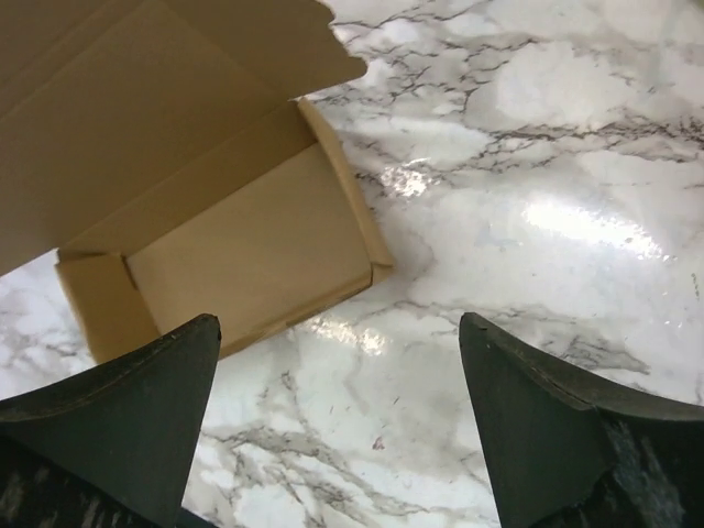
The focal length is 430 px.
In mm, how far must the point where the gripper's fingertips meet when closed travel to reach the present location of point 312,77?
109

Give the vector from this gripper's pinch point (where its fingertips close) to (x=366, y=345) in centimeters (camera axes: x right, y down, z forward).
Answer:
(1.3, 2.9, 11.3)

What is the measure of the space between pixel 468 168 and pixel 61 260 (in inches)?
9.84

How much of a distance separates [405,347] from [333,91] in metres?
0.158

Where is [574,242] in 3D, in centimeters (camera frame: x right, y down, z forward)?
(11.6, -1.3, 22.6)

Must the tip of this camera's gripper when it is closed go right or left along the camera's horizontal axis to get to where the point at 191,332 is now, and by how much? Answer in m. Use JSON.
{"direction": "left", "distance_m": 0.042}

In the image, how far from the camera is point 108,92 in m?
0.146

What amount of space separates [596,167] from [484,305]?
3.62 inches

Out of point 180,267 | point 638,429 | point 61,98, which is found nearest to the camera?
point 638,429

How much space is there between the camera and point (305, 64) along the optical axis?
174 mm

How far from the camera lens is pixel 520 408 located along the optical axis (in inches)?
3.72

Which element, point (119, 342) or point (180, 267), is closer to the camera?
point (119, 342)

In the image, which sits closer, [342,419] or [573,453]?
[573,453]

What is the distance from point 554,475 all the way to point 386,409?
19.0 centimetres

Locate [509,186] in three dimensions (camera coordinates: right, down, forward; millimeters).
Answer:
(84, -43, 234)

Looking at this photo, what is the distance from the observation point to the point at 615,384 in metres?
0.085

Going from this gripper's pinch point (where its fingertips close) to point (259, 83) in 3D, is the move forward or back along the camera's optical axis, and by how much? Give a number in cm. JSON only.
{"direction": "forward", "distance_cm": 2.8}

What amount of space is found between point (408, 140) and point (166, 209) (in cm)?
15.1

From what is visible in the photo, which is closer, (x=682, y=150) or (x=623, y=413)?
(x=623, y=413)

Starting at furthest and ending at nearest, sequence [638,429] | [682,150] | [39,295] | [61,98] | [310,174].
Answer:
[39,295], [310,174], [682,150], [61,98], [638,429]

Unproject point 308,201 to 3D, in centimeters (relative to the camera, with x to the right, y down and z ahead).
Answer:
(-2.8, -3.9, 26.5)

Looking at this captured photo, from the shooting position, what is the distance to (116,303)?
0.284 meters

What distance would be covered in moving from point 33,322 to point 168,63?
297mm

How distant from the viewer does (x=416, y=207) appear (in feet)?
0.816

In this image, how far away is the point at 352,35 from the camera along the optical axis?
9.94 inches

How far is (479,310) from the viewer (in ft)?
0.796

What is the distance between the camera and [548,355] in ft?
0.335
